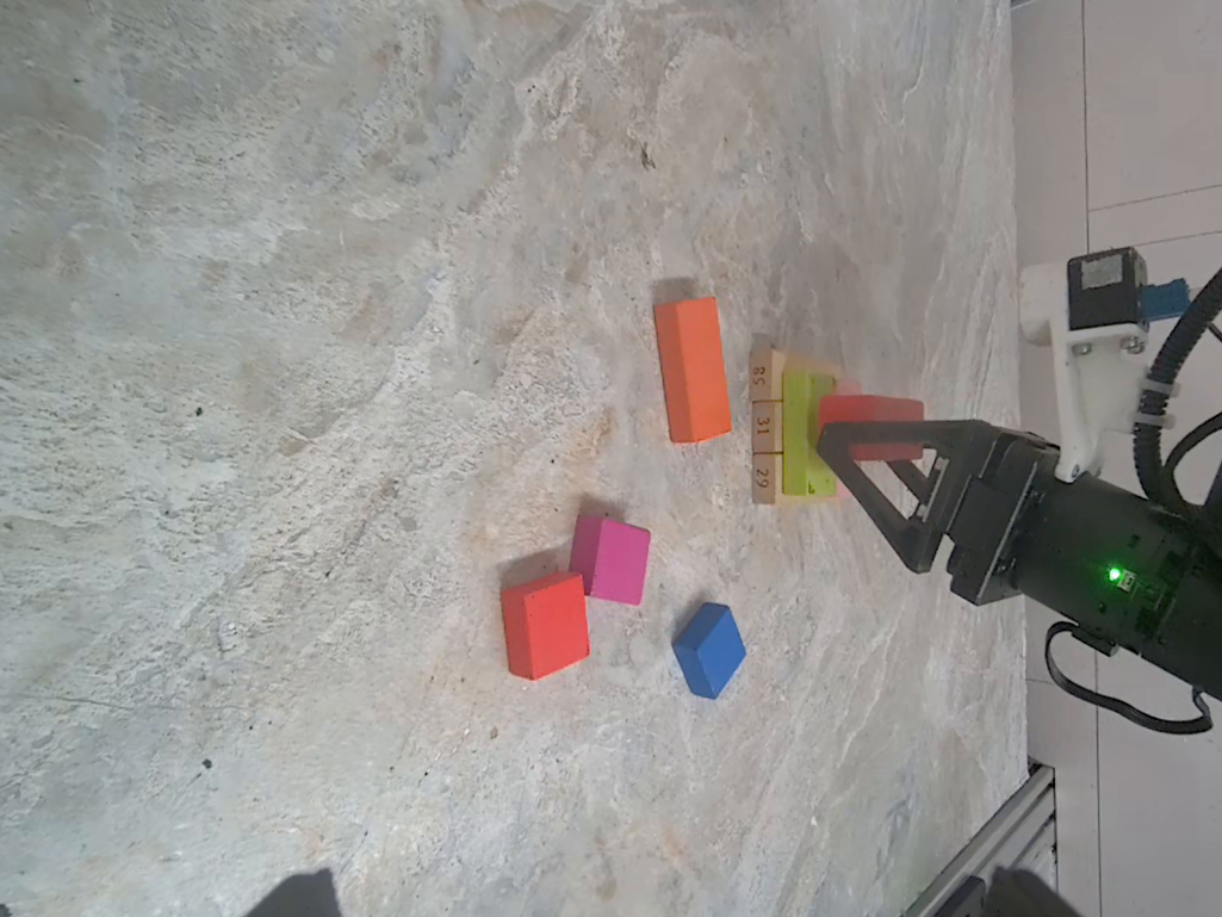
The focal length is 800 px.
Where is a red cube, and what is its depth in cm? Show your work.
Location: (546, 608)
Opposite edges: (541, 579), (551, 672)
Size in pixels = √((551 − 541)² + (672 − 579)²) = 94 px
Actual size ≈ 3.3 cm
Distance = focal length × actual size / size in pixels = 800 × 3.3 / 94 = 28.1 cm
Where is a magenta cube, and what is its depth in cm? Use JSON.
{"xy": [609, 544], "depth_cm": 32.1}
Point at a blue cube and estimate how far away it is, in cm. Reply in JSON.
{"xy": [705, 649], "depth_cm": 36.9}
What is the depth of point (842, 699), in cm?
49.3
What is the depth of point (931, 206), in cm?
60.1
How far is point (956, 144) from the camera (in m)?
0.643
